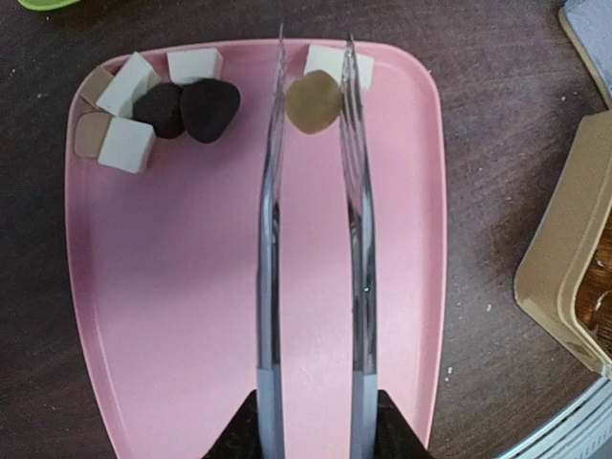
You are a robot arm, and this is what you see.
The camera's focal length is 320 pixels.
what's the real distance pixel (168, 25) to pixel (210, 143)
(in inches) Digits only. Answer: 3.6
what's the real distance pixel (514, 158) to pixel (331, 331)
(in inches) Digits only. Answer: 6.7
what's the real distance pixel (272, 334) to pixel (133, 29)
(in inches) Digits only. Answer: 8.3
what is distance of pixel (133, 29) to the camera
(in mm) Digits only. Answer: 157
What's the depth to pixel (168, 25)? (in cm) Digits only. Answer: 16.0
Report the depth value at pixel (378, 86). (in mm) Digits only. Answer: 174
